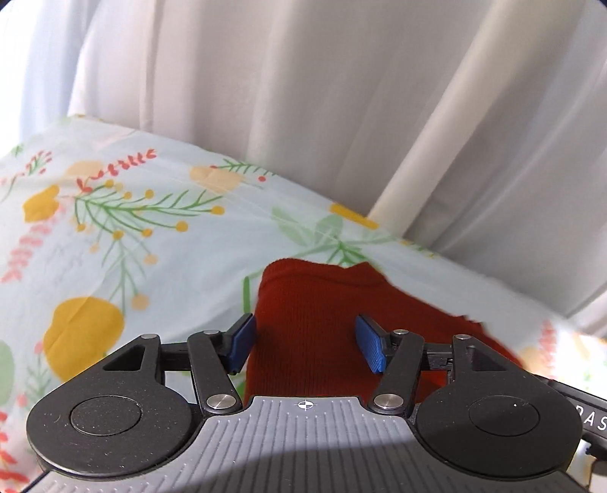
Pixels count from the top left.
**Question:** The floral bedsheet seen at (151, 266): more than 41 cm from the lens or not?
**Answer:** No.

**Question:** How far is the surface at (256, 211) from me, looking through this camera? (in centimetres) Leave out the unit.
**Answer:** 28.8

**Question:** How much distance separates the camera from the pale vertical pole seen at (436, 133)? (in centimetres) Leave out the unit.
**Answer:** 25.3

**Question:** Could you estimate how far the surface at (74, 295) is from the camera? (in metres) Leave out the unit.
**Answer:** 0.172

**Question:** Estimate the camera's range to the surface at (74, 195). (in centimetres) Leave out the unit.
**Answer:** 23.4

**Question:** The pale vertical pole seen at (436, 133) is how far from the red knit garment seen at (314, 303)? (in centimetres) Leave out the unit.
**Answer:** 21.2

